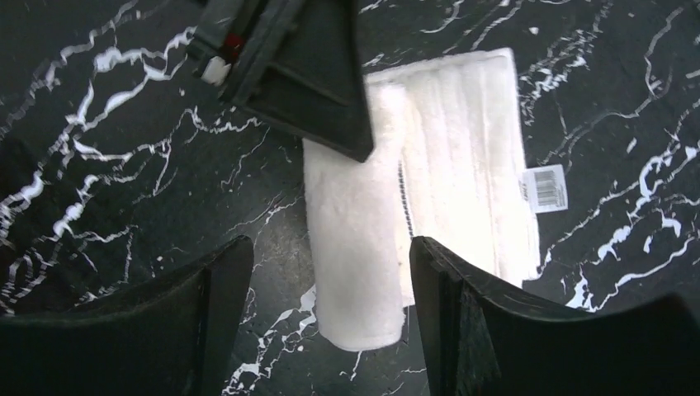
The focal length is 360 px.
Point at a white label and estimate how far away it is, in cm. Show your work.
Location: (543, 186)
Edge pixels: (540, 167), (547, 212)
Span in the image = sqrt((547 - 540)^2 + (212 - 167)^2) = 46 px
Real span ≈ 3.1 cm
Depth = focal length * real span / span in the image = 360 * 3.1 / 46 = 24.3 cm
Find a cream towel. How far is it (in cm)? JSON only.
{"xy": [433, 187], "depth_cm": 24.3}
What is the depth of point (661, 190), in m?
0.242
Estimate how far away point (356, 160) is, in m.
0.196
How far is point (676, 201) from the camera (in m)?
0.242
